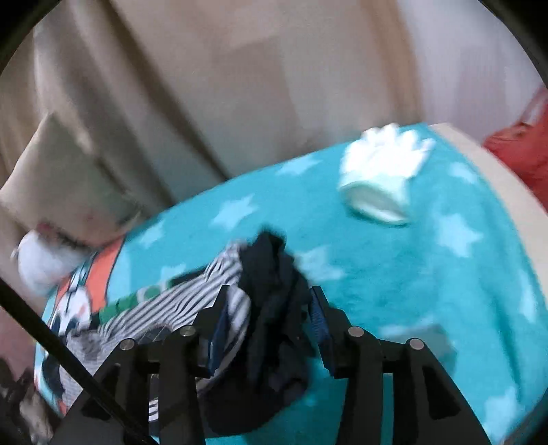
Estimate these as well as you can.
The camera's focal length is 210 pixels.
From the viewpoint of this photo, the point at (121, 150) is 10 inches away.
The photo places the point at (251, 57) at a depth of 8 inches.
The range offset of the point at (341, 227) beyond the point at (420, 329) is 3 inches.
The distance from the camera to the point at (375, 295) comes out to 5 inches.
